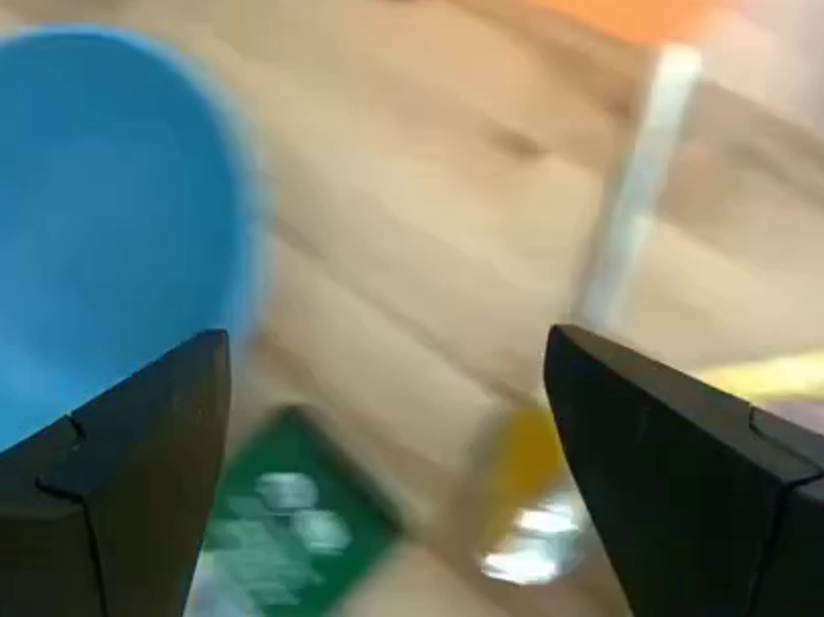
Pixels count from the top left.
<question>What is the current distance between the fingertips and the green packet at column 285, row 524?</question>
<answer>I'd put it at 121 mm.</answer>
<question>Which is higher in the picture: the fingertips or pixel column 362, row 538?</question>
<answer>In the picture, the fingertips appear higher than pixel column 362, row 538.</answer>
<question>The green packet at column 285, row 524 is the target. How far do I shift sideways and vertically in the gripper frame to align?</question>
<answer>You'd move 28 mm left and 97 mm down.</answer>
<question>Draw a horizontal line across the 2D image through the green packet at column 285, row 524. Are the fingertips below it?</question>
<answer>No.</answer>
